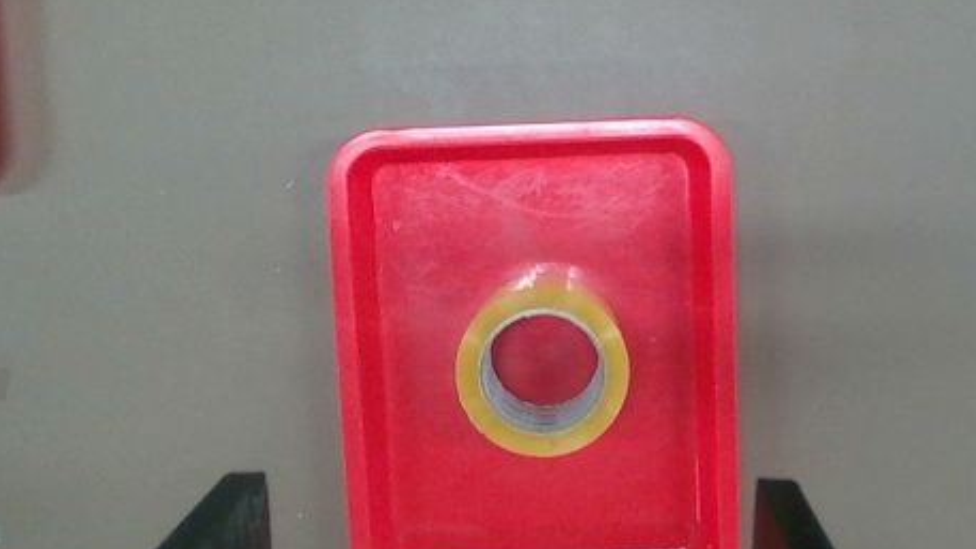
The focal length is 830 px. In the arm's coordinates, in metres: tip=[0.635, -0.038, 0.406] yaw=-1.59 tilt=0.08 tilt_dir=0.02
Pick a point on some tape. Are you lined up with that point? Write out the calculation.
Tape: at (539, 430)
Spot straight below the gripper: (556, 259)
Gap right in the image ≈ -0.013 m
Gap up in the image ≈ -0.107 m
Image right, in the arm's axes = (cos(yaw), sin(yaw)) = (cos(-1.59), sin(-1.59)) = (-0.019, -1.000)
Image up, in the arm's axes = (-sin(yaw), cos(yaw)) = (1.000, -0.019)
Move = gap right × image right + gap up × image up = -0.013 × (-0.019, -1.000) + (-0.107) × (1.000, -0.019) = (-0.107, 0.015) m
Goal = tip + move = (0.635, -0.038) + (-0.107, 0.015) = (0.528, -0.023) m
Distance to move = √((-0.107)² + 0.015²) = 0.108 m
Lined up (within 0.02 m)? 0.108 ≥ 0.02, so no
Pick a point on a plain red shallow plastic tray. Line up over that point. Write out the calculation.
Plain red shallow plastic tray: at (449, 214)
Spot straight below the gripper: (556, 259)
Gap right in the image ≈ -0.074 m
Gap up in the image ≈ 0.033 m
Image right, in the arm's axes = (cos(yaw), sin(yaw)) = (cos(-1.59), sin(-1.59)) = (-0.019, -1.000)
Image up, in the arm's axes = (-sin(yaw), cos(yaw)) = (1.000, -0.019)
Move = gap right × image right + gap up × image up = -0.074 × (-0.019, -1.000) + 0.033 × (1.000, -0.019) = (0.034, 0.073) m
Goal = tip + move = (0.635, -0.038) + (0.034, 0.073) = (0.669, 0.035) m
Distance to move = √(0.034² + 0.073²) = 0.081 m
Lined up to begin with (within 0.02 m)? 0.081 ≥ 0.02, so no
